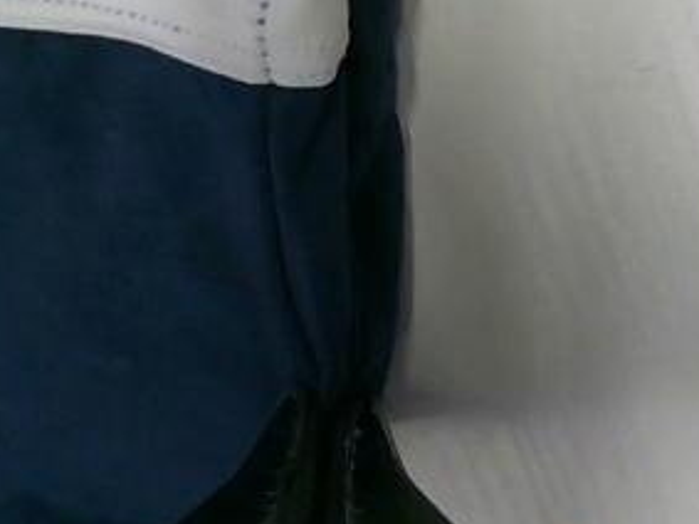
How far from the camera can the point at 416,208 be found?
13.9cm

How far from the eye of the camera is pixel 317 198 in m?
0.132

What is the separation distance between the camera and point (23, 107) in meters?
0.140

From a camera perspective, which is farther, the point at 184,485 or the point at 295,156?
the point at 184,485

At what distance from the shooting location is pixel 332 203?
0.132 m

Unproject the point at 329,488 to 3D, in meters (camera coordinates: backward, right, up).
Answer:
(-0.105, -0.002, -0.024)

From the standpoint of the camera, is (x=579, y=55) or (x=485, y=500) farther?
(x=485, y=500)

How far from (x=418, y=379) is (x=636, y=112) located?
5.2 cm

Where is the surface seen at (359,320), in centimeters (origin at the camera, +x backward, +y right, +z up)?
(-14.1, 0.2, -0.8)

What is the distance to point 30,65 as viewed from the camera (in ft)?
0.451

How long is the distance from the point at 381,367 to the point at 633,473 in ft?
0.141

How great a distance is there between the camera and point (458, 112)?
132 millimetres

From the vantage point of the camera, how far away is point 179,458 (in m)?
0.154

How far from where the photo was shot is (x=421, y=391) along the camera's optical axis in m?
0.151

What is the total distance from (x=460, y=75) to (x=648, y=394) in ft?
0.181

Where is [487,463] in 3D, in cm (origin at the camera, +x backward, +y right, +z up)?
(-15.3, 2.2, -3.2)

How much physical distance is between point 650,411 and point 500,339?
2.5cm

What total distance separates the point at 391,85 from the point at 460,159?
0.048 feet

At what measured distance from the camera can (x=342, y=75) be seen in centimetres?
12.9

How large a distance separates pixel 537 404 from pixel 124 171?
2.78 inches

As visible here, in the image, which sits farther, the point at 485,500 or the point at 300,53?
the point at 485,500
